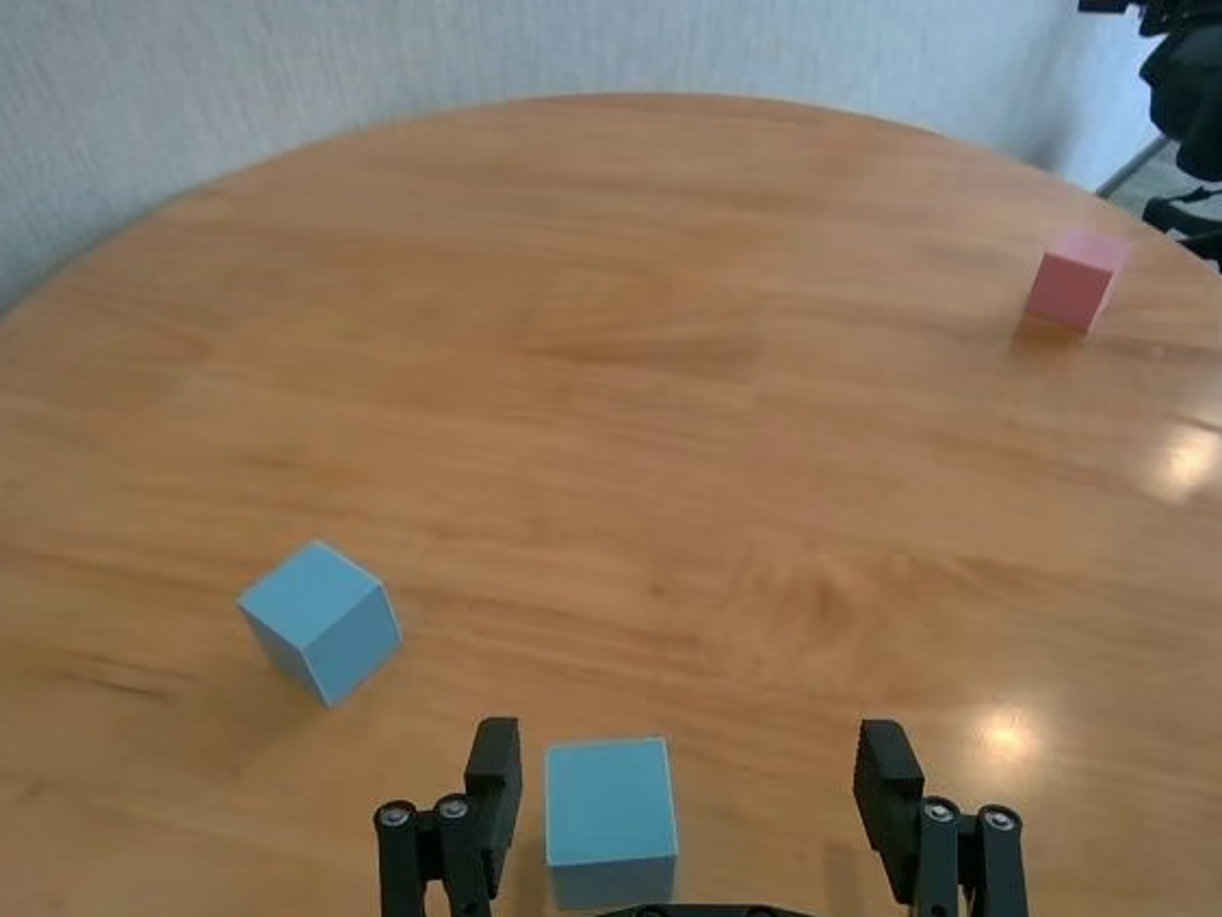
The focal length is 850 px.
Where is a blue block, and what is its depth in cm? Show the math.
Location: (321, 616)
Edge pixels: (278, 568), (371, 671)
Apparent size = √((371 − 278)² + (671 − 568)²) = 139 px
Physical size ≈ 4.1 cm
Distance = focal length × physical size / apparent size = 850 × 4.1 / 139 = 25.1 cm
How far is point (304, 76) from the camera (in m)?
0.504
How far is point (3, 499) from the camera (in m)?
0.316
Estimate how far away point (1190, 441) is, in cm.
33.1
